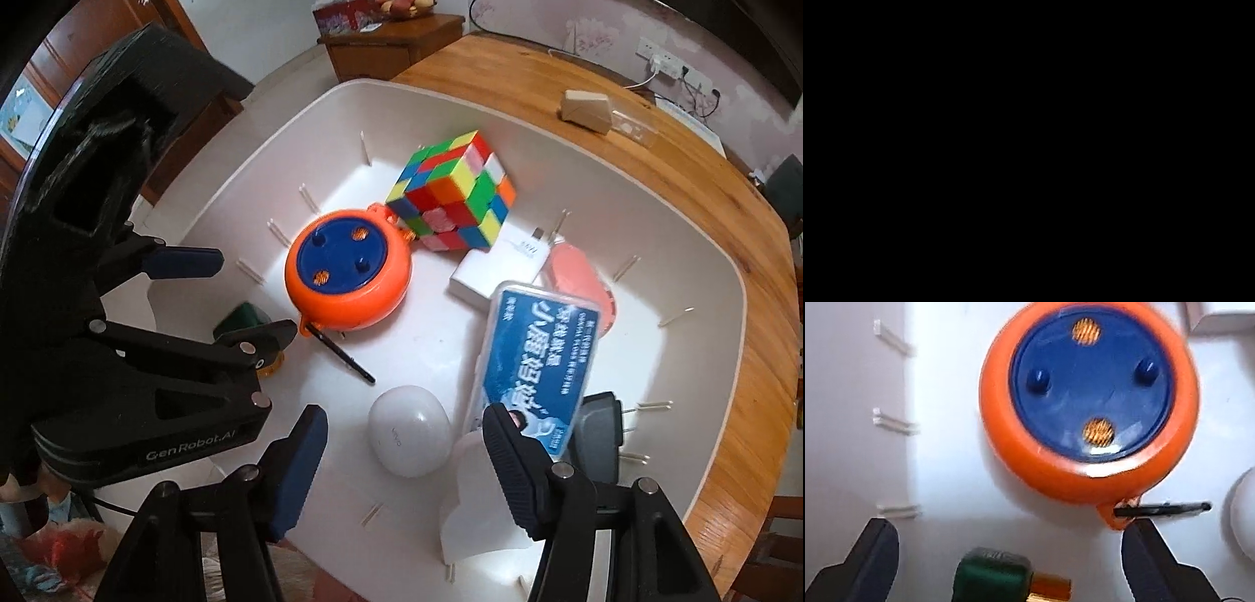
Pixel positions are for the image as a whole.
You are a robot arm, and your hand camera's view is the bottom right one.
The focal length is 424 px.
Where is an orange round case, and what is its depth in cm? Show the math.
Location: (1089, 398)
Edges: (999, 332), (1179, 461)
Apparent size = sqrt((1179 - 999)^2 + (461 - 332)^2) = 221 px
Actual size ≈ 7.2 cm
Distance from the camera = focal length * actual size / apparent size = 424 * 7.2 / 221 = 13.8 cm
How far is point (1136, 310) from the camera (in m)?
0.134
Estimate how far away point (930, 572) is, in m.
0.177
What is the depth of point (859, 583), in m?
0.087
